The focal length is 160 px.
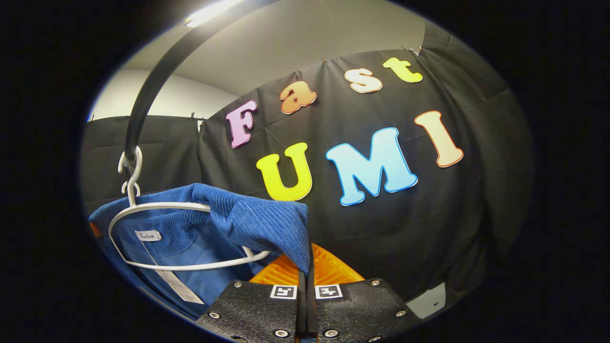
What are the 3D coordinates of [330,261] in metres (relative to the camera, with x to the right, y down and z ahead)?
(0.019, 0.078, 0.103)

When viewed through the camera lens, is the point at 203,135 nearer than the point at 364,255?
No

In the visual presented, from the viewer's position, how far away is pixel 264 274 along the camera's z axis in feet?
0.273

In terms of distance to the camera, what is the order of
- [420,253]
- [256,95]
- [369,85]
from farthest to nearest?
[256,95] → [369,85] → [420,253]

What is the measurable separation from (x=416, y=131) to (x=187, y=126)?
1615mm

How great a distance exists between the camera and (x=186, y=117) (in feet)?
3.152

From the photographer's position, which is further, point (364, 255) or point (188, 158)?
point (188, 158)

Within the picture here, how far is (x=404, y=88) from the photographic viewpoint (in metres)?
0.540

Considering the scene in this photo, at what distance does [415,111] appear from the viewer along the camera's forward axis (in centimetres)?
52.6

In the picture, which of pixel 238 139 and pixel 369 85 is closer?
pixel 369 85

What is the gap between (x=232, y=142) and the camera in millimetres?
911

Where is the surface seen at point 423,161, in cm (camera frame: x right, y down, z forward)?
(49.9, -6.7, 51.0)

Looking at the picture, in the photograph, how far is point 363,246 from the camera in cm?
55.9

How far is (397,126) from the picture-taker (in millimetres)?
563

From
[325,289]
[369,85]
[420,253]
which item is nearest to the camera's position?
[325,289]

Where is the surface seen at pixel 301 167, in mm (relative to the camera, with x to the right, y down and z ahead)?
(-25, -44, 724)

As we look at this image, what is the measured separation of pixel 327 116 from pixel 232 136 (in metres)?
0.645

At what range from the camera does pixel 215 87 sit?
7.047ft

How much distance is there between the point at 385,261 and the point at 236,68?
320.6cm

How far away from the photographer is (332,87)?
2.245 feet

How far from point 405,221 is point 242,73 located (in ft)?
10.233

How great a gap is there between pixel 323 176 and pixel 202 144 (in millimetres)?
1006

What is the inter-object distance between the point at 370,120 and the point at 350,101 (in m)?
0.154
